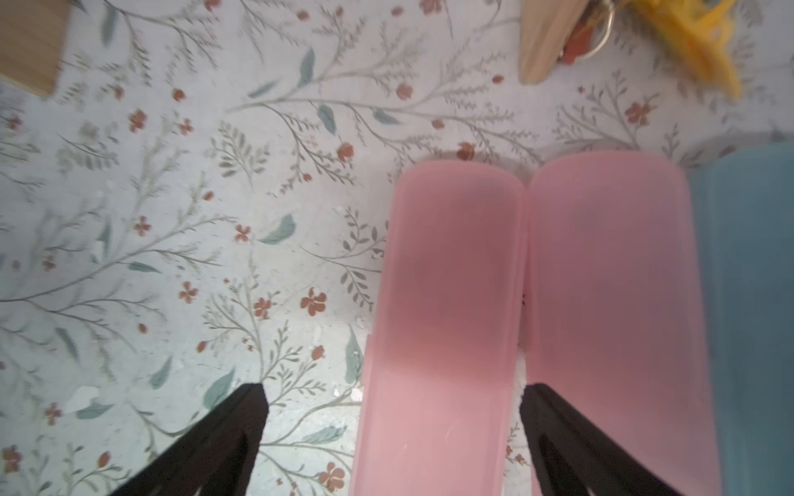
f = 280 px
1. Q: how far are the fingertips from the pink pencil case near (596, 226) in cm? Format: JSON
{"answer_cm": 14}
